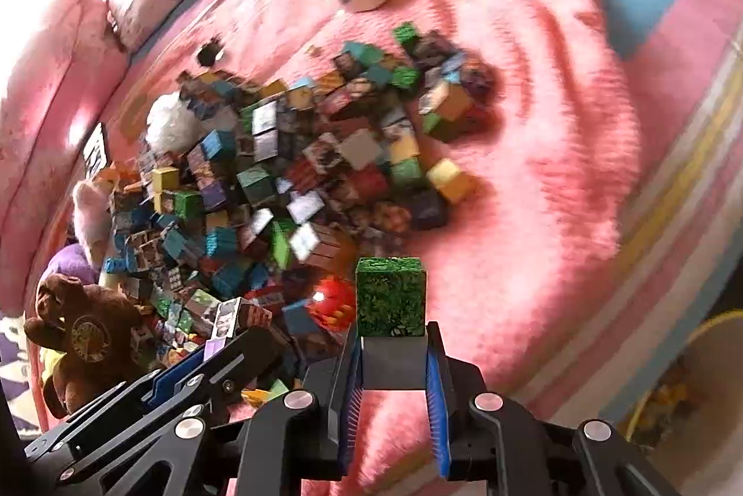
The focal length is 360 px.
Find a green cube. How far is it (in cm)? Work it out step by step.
Pixel: (390, 284)
Opposite edges: (390, 258), (390, 336)
Apparent size = 336 - 258 = 78 px
Physical size ≈ 2.4 cm
Depth = focal length * physical size / apparent size = 360 * 2.4 / 78 = 11.1 cm
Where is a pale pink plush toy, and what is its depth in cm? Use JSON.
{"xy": [90, 195], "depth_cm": 33.3}
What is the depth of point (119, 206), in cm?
30.2
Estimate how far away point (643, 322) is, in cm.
20.1
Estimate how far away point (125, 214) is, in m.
0.307
